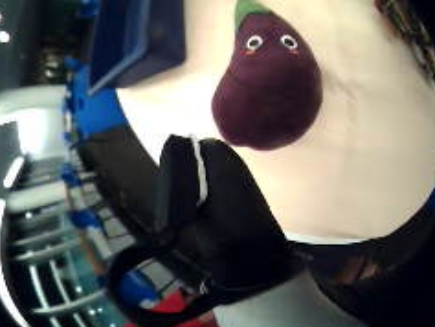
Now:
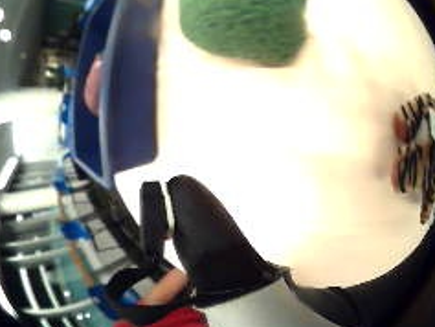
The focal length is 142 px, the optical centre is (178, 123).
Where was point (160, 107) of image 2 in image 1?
[186, 19]
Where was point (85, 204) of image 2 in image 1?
[94, 194]
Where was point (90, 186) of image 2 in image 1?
[99, 177]
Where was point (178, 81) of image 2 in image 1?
out of view
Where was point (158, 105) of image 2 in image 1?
[184, 19]
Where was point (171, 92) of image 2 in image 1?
[196, 5]
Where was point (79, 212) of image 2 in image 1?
[88, 202]
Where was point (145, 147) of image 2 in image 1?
[175, 47]
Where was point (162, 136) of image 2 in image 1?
[190, 41]
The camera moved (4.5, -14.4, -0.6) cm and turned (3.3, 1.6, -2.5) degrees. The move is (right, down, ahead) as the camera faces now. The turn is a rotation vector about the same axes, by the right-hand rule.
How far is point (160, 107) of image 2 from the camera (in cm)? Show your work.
In image 1: (186, 19)
Lens distortion: too large to triangulate
Depth ≈ 23.3 cm
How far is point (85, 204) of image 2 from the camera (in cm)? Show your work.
In image 1: (94, 194)
Lens distortion: too large to triangulate
Depth ≈ 239.3 cm
